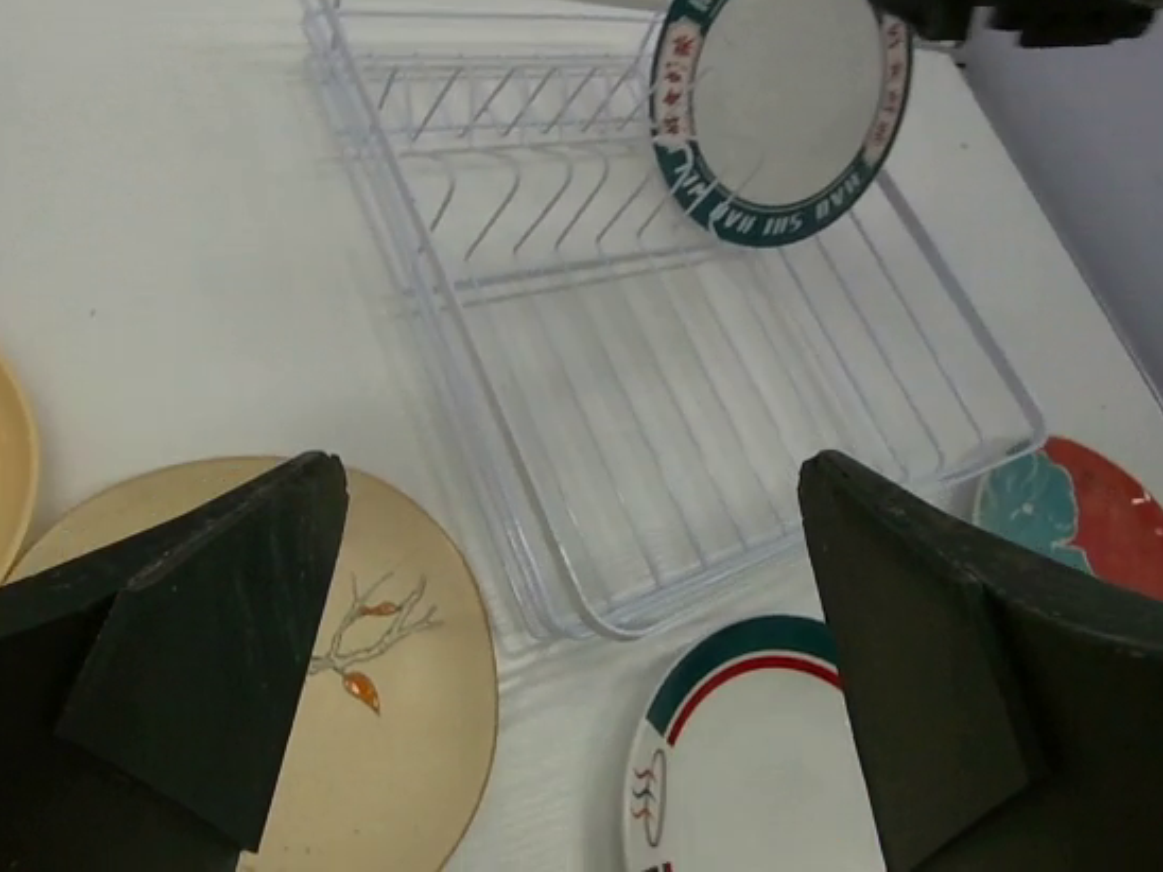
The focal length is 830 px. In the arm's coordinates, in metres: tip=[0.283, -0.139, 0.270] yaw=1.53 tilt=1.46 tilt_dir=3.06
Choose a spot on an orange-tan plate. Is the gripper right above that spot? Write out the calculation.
Orange-tan plate: pixel (383, 777)
Where the gripper would land: (356, 712)
Gap right in the picture: about 0.014 m
Gap up in the picture: about -0.025 m
Picture right, in the arm's axes = (cos(yaw), sin(yaw)) = (cos(1.53), sin(1.53)) = (0.041, 0.999)
Picture up, in the arm's axes = (-sin(yaw), cos(yaw)) = (-0.999, 0.041)
Move = gap right * picture right + gap up * picture up = 0.014 * (0.041, 0.999) + (-0.025) * (-0.999, 0.041) = (0.026, 0.013) m
New position = tip + move = (0.283, -0.139) + (0.026, 0.013) = (0.309, -0.126) m
Length of the move = sqrt(0.026^2 + 0.013^2) = 0.029 m
Lined up (within 0.02 m)? 0.029 >= 0.02, so no
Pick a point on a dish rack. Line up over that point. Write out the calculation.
Dish rack: pixel (644, 374)
Where the gripper would land: (356, 712)
Gap right in the picture: about 0.140 m
Gap up in the picture: about 0.202 m
Picture right, in the arm's axes = (cos(yaw), sin(yaw)) = (cos(1.53), sin(1.53)) = (0.041, 0.999)
Picture up, in the arm's axes = (-sin(yaw), cos(yaw)) = (-0.999, 0.041)
Move = gap right * picture right + gap up * picture up = 0.140 * (0.041, 0.999) + 0.202 * (-0.999, 0.041) = (-0.196, 0.148) m
New position = tip + move = (0.283, -0.139) + (-0.196, 0.148) = (0.087, 0.009) m
Length of the move = sqrt((-0.196)^2 + 0.148^2) = 0.246 m
Lined up before moving (within 0.02 m)? 0.246 >= 0.02, so no
